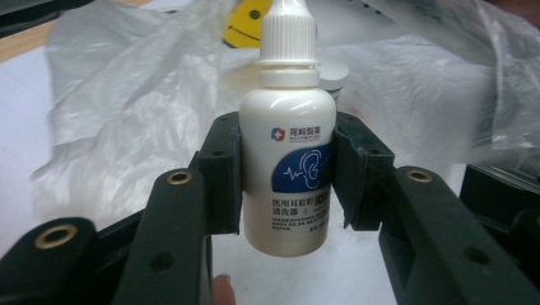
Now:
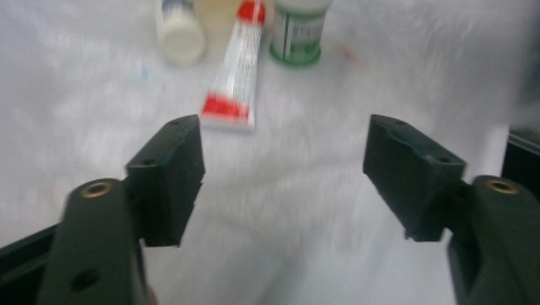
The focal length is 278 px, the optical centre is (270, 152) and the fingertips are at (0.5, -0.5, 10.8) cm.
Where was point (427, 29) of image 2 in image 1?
[410, 92]
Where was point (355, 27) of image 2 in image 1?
[359, 89]
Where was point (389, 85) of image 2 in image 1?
[384, 134]
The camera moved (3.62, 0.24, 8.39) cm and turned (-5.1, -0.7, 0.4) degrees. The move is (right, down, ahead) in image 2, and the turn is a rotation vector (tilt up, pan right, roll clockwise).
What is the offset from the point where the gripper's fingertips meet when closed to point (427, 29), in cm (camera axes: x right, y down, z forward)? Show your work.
Match in image 1: (410, 92)
Lens distortion: small
Corrected for the turn = (410, 92) rotated by (5.1, 0.7, -0.4) degrees = (417, 64)
Shift in y = 64 - 29 = 35 px
Pixels from centre = 64 - 152 = -88 px
Depth = (focal length · move down - pixels from centre · move ahead) / shift = (278 · 0.24 - (-88) · 8.39) / 35 = (66.72 - (-738.32)) / 35 = 805.04 / 35 = 23.0 cm
Right of the camera ≈ 13.2 cm
Down from the camera ≈ -10.3 cm
From the fingertips = (right, down, depth) - fingertips = (13.2, -10.3, 23.0) - (0.5, -0.5, 10.8) = (12.7, -9.8, 12.2) cm
Between the fingers? no
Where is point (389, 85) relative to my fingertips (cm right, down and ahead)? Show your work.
Match in image 1: (384, 134)
Lens distortion: small
Corrected for the turn = (384, 134) rotated by (5.1, 0.7, -0.4) degrees = (389, 108)
Shift in y = 108 - 85 = 23 px
Pixels from centre = 108 - 152 = -44 px
Depth = (focal length · move down - pixels from centre · move ahead) / shift = (278 · 0.24 - (-44) · 8.39) / 23 = (66.72 - (-369.16)) / 23 = 435.88 / 23 = 19.0 cm
Right of the camera = (x - centre x) · depth / focal length = (389 - 270) · 19.0 / 278 = 8.1 cm
Down from the camera = (y - centre y) · depth / focal length = (85 - 152) · 19.0 / 278 = -4.6 cm
From the fingertips = (right, down, depth) - fingertips = (8.1, -4.6, 19.0) - (0.5, -0.5, 10.8) = (7.6, -4.1, 8.2) cm
Between the fingers? no
